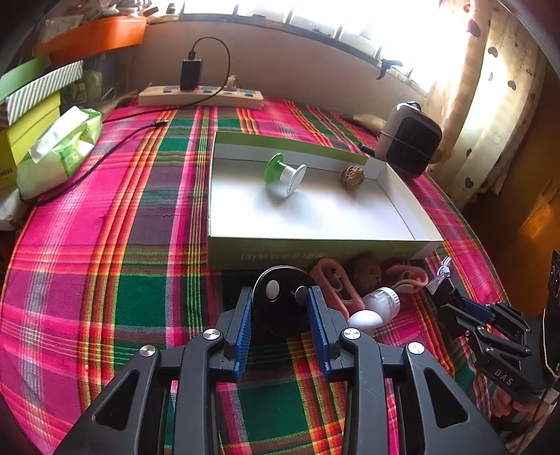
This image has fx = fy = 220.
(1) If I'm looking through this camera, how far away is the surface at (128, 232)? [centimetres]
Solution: Depth: 14 centimetres.
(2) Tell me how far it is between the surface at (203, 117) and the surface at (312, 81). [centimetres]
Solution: Best guess: 35 centimetres.
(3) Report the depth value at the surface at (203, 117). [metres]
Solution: Its depth is about 0.30 metres.
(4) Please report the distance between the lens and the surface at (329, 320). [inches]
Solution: I'd say 3 inches.
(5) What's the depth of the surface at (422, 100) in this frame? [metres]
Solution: Approximately 0.51 metres.
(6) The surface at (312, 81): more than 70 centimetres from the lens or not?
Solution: No.
